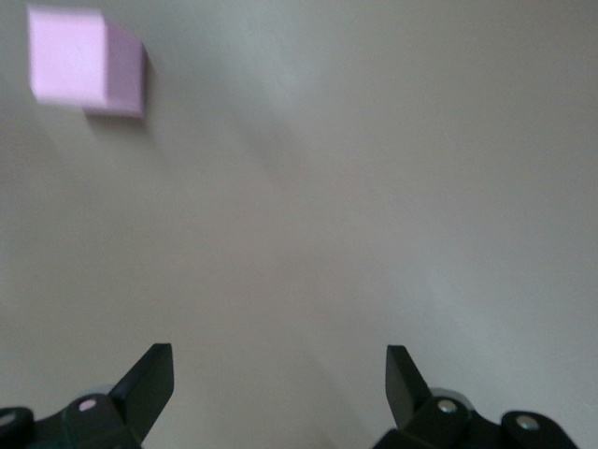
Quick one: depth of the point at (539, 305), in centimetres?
34.5 cm.
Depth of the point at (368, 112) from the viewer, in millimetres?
328 mm.
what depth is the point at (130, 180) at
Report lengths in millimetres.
353 mm.
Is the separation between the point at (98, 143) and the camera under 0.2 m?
No.
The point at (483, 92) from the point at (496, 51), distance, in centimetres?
3.5 cm.
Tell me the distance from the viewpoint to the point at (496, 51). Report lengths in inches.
12.3 in.
